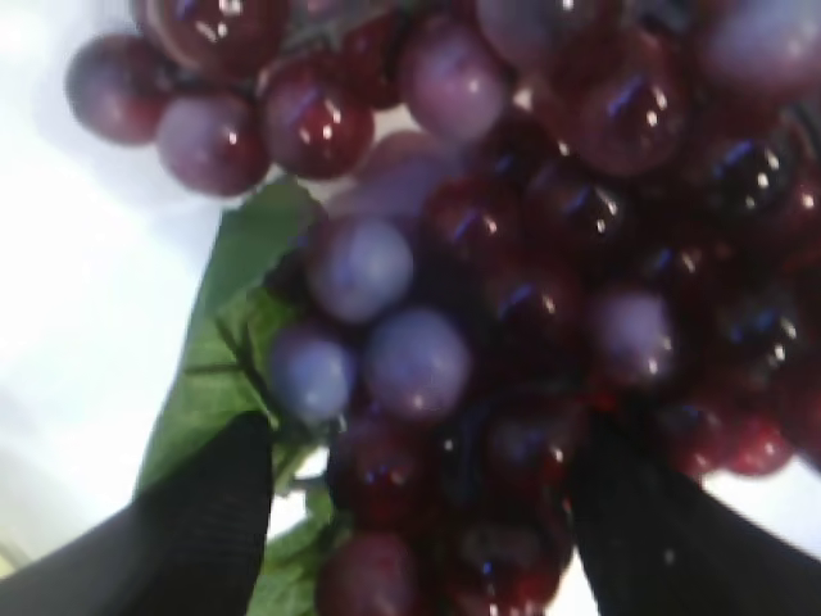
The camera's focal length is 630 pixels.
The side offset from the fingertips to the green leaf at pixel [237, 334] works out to 32 millimeters to the left.
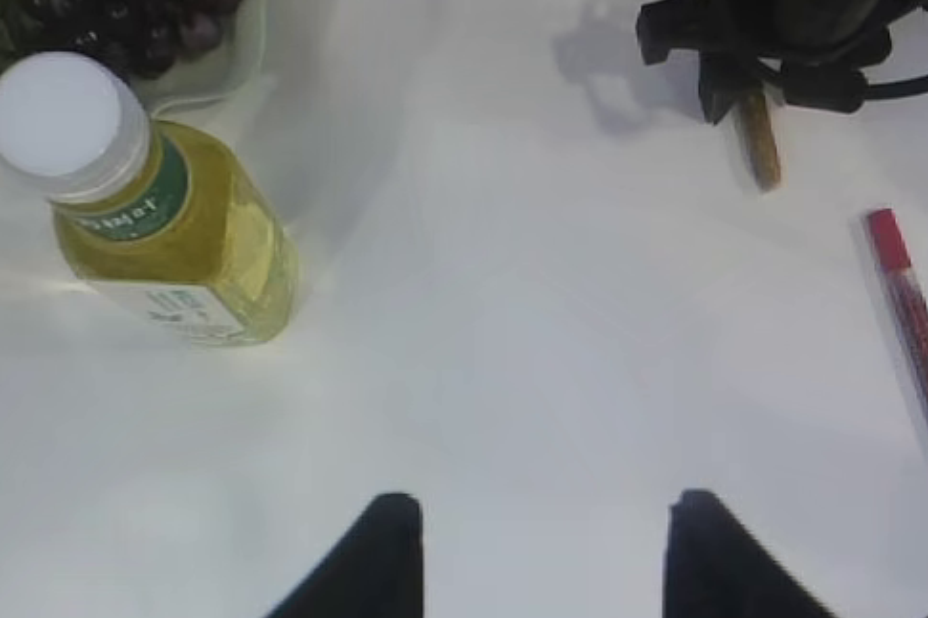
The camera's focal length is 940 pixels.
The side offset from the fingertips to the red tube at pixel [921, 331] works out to 192 millimeters to the right.
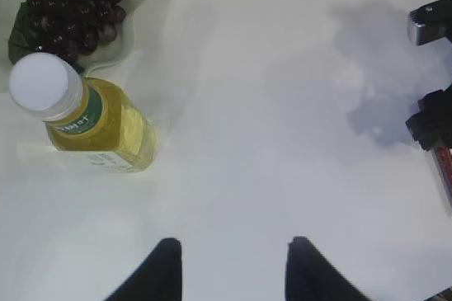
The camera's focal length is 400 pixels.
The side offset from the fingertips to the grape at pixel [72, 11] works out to 157 millimeters to the left.
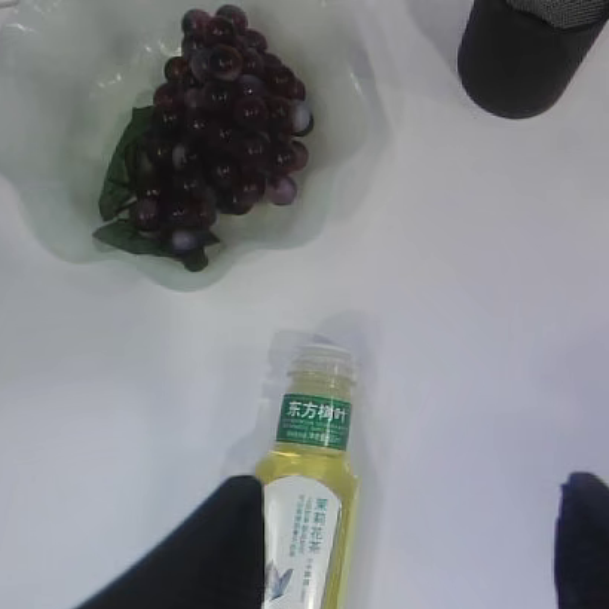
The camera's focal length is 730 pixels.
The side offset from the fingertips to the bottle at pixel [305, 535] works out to 52 millimeters to the left.
